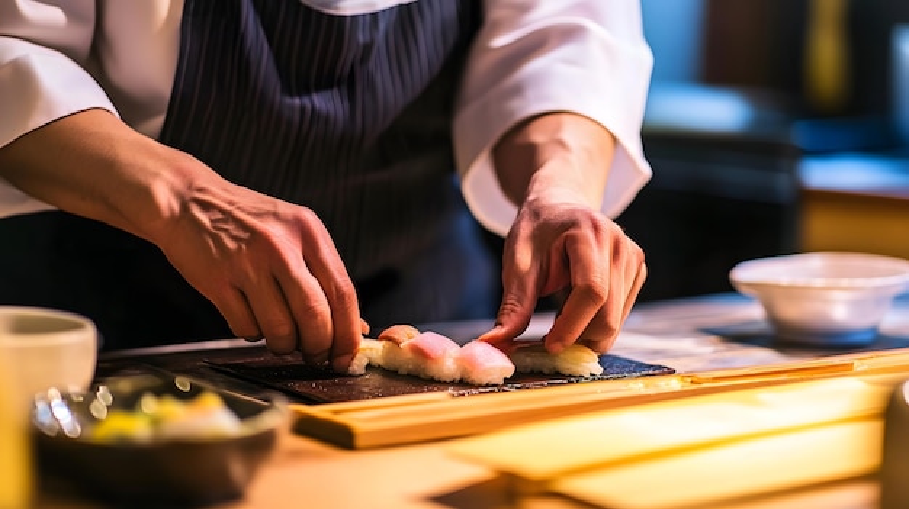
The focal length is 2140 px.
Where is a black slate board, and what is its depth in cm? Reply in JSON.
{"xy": [398, 382], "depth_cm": 133.9}
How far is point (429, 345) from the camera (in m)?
1.339
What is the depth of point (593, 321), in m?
1.412
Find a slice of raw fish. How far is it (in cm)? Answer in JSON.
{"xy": [556, 361], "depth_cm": 137.3}
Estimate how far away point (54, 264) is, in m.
1.673
